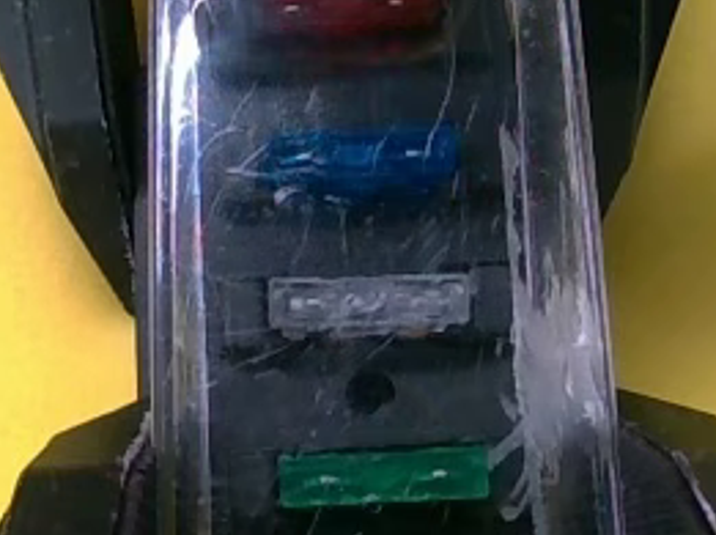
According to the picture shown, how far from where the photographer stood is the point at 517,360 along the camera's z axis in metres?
0.094

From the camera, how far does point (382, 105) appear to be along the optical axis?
0.099 m

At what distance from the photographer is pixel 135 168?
4.80 inches

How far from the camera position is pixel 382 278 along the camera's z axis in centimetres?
9.5

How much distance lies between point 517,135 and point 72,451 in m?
0.049

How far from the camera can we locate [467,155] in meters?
0.100

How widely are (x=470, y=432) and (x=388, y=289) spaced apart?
1.4 cm

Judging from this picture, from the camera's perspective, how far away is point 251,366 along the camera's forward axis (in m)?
0.093

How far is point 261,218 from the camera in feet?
0.317

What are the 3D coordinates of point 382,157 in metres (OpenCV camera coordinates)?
(0.002, -0.010, 0.096)

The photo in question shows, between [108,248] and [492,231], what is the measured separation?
1.85 inches

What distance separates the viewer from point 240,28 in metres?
0.100

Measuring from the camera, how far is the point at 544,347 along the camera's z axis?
94 mm

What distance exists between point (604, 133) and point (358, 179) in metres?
0.035

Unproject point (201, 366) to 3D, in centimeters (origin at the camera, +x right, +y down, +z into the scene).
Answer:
(-1.4, 0.9, 9.2)

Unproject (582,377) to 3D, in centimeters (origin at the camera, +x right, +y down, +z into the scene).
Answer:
(1.9, 0.9, 9.3)
